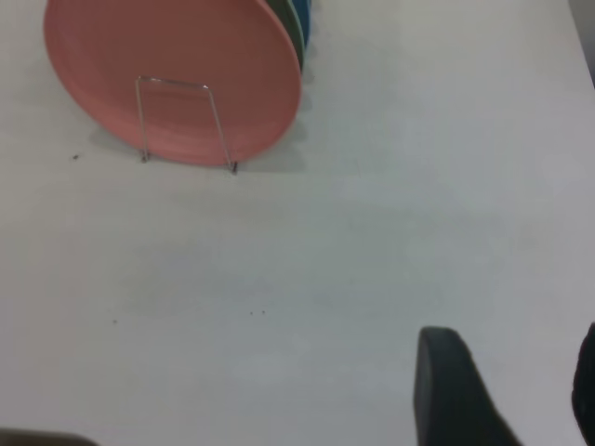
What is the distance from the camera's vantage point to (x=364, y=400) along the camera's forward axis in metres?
0.422

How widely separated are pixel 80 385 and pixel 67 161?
0.213 m

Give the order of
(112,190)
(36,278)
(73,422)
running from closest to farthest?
(73,422) → (36,278) → (112,190)

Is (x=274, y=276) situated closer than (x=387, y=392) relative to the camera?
No

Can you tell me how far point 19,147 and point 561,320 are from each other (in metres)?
0.500

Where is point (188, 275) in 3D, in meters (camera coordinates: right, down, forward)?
(-0.087, 0.039, 0.468)

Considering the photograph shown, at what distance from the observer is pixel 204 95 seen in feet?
1.592

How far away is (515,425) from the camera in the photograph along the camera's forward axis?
1.370 feet

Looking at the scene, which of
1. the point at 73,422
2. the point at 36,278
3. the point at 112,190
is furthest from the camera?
the point at 112,190

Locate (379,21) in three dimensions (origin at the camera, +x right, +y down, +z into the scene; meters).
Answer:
(0.097, -0.234, 0.644)

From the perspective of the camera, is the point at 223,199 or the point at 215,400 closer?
the point at 215,400

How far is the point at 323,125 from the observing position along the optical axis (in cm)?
56.0

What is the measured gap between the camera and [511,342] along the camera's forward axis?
45.1cm

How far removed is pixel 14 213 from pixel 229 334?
0.219 meters

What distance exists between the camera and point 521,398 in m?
0.428

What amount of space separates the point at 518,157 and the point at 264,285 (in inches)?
10.99

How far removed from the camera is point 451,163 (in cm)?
54.2

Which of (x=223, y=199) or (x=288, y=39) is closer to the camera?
(x=288, y=39)

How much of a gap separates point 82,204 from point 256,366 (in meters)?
0.213

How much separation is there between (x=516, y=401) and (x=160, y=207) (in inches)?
12.97

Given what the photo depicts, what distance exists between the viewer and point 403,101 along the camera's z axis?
581 mm

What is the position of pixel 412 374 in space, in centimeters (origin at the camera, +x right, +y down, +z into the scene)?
(9.0, 11.2, 43.3)

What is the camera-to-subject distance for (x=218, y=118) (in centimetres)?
50.0
